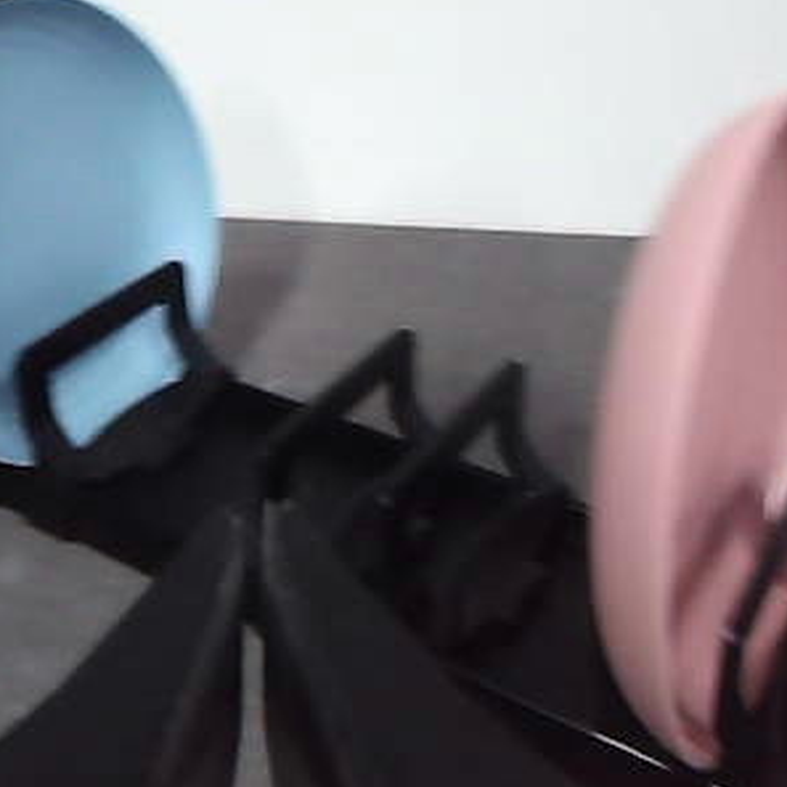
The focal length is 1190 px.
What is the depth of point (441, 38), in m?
0.71
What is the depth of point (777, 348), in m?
0.43
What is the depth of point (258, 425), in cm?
54.6
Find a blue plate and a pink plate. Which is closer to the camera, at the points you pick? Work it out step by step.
Blue plate: pixel (33, 173), depth ≈ 52.9 cm
Pink plate: pixel (722, 382), depth ≈ 41.0 cm
Compare the depths: 41.0 < 52.9
Answer: pink plate
